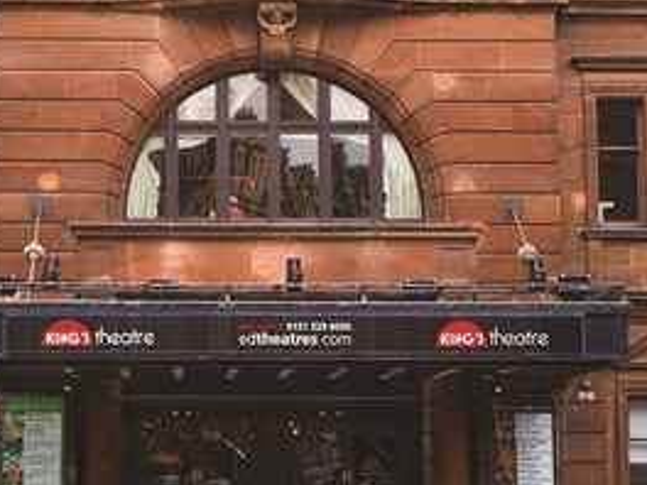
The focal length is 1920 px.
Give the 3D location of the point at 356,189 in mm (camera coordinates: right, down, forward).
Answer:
(467, -747, 27163)

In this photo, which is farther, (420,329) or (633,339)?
(633,339)

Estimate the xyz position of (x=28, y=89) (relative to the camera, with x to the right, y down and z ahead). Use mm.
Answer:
(-4113, -2132, 26526)

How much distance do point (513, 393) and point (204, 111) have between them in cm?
589

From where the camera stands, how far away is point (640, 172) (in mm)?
28238

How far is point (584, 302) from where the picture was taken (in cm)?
2367

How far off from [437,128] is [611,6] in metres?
3.38

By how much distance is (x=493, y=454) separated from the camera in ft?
87.6

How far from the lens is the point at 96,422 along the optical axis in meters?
26.6

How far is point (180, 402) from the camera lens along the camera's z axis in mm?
27400

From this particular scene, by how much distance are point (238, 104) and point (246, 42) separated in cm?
96

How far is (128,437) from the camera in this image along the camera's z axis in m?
27.3

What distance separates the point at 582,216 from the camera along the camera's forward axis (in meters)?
27.9

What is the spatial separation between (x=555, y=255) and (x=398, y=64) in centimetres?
345

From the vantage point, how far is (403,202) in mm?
27238

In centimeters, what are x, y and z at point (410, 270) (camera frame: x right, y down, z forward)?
(118, 38, 2606)

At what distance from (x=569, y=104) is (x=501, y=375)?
14.9 feet

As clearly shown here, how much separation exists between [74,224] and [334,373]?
4056 millimetres

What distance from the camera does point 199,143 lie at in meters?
27.1
